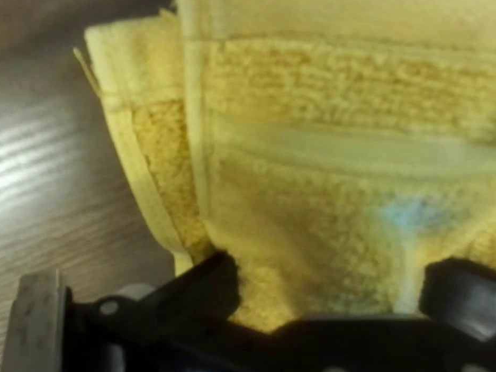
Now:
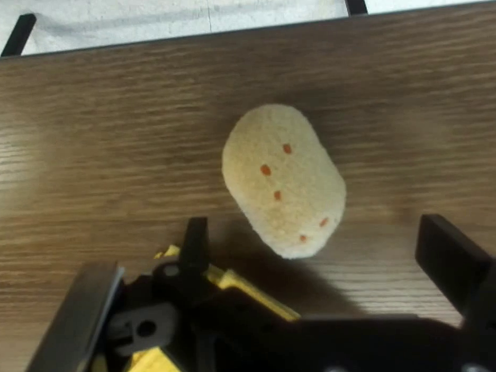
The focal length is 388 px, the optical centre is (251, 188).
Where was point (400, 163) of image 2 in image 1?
out of view
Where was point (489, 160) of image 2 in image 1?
out of view
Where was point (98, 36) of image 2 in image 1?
out of view
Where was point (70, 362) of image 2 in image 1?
on the gripper
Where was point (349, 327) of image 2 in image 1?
on the gripper
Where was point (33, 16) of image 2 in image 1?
out of view
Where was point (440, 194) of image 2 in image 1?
out of view
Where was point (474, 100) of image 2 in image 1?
out of view
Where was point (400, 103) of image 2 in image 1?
out of view
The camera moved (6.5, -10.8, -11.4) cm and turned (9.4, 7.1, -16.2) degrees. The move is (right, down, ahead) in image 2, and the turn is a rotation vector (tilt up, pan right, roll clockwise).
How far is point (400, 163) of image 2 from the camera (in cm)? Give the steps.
Match in image 1: out of view, so can't triangulate
Estimated depth ≈ 16.0 cm
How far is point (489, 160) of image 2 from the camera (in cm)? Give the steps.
Match in image 1: out of view, so can't triangulate
Estimated depth ≈ 15.6 cm
